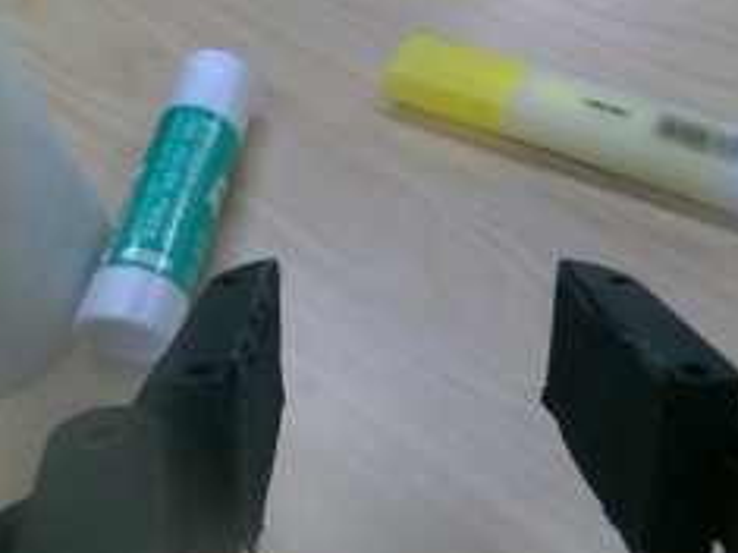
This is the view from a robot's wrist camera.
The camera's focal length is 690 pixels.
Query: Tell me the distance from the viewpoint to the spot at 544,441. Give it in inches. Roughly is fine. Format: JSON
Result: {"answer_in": 6}
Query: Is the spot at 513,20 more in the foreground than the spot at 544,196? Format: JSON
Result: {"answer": false}
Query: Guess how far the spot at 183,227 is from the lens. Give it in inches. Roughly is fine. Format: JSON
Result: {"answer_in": 7}
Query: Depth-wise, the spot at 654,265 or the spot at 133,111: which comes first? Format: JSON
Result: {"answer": "spot at 654,265"}
